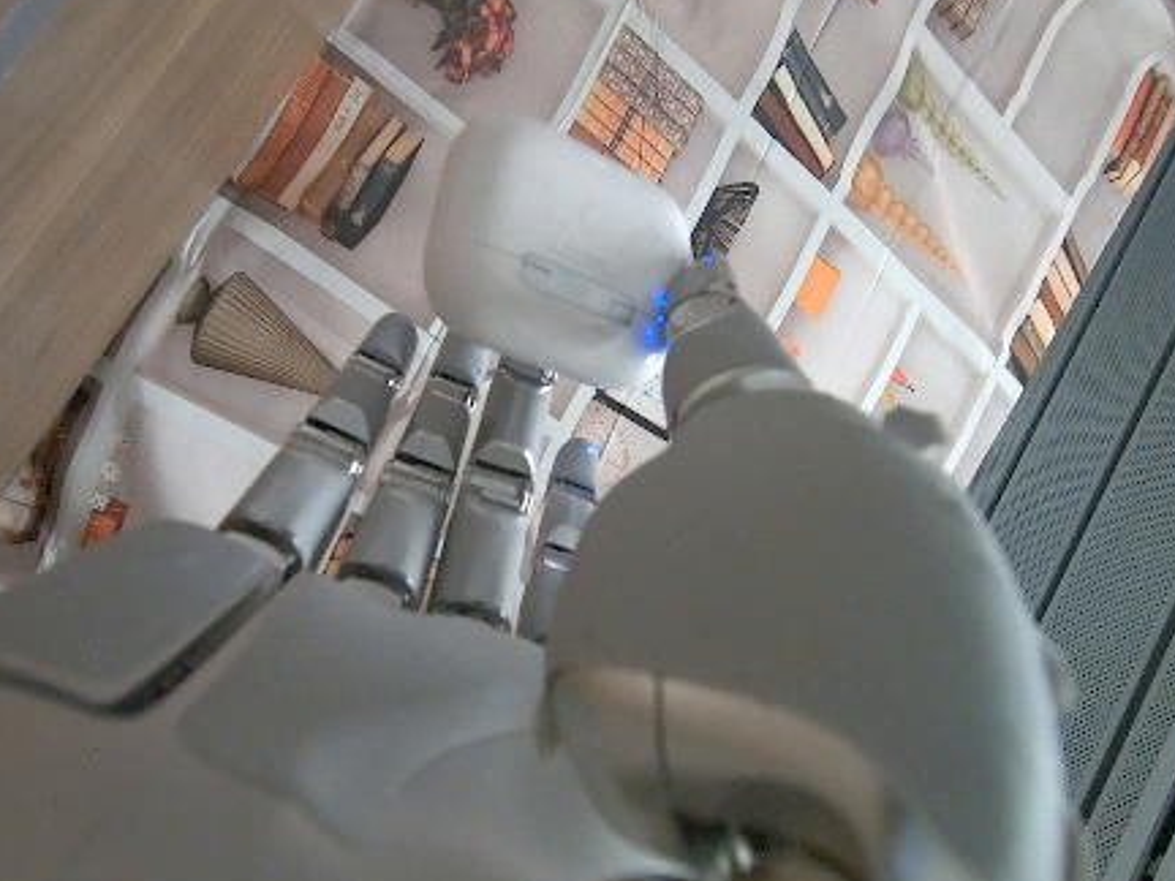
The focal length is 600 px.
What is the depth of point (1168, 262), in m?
1.356
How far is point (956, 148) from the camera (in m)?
0.694
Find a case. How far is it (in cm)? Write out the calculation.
Position in the image: (556, 221)
Endpoints: (434, 213), (667, 285)
Size in pixels = √((667 − 434)² + (285 − 213)²) = 244 px
True size ≈ 5.0 cm
Depth = focal length × true size ÷ size in pixels = 600 × 5.0 ÷ 244 = 12.3 cm
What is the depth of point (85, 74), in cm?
27.5
